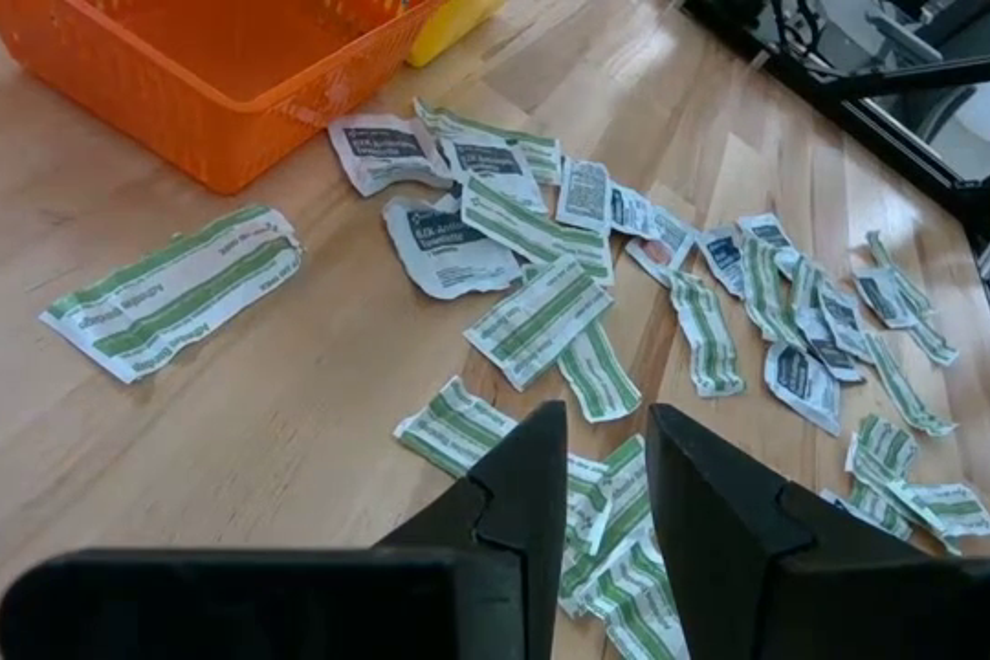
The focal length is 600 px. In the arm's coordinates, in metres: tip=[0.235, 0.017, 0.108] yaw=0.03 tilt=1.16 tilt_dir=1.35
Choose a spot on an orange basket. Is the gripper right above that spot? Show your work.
Orange basket: at (228, 70)
Spot straight below the gripper: (410, 614)
Offset right in the picture ≈ -0.128 m
Offset up in the picture ≈ 0.213 m
Picture right, in the arm's axes = (cos(yaw), sin(yaw)) = (cos(0.03), sin(0.03)) = (1.000, 0.030)
Picture up, in the arm's axes = (-sin(yaw), cos(yaw)) = (-0.030, 1.000)
Move = offset right · picture right + offset up · picture up = -0.128 · (1.000, 0.030) + 0.213 · (-0.030, 1.000) = (-0.134, 0.209) m
Target = tip + move = (0.235, 0.017) + (-0.134, 0.209) = (0.101, 0.226) m
Length of the move = √((-0.134)² + 0.209²) = 0.248 m
Lined up (within 0.02 m)? 0.248 ≥ 0.02, so no
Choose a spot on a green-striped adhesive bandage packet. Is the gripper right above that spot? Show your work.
Green-striped adhesive bandage packet: at (151, 310)
Spot straight below the gripper: (410, 614)
Offset right in the picture ≈ -0.104 m
Offset up in the picture ≈ 0.079 m
Picture right, in the arm's axes = (cos(yaw), sin(yaw)) = (cos(0.03), sin(0.03)) = (1.000, 0.030)
Picture up, in the arm's axes = (-sin(yaw), cos(yaw)) = (-0.030, 1.000)
Move = offset right · picture right + offset up · picture up = -0.104 · (1.000, 0.030) + 0.079 · (-0.030, 1.000) = (-0.106, 0.076) m
Target = tip + move = (0.235, 0.017) + (-0.106, 0.076) = (0.129, 0.093) m
Length of the move = √((-0.106)² + 0.076²) = 0.130 m
Lined up (within 0.02 m)? 0.130 ≥ 0.02, so no
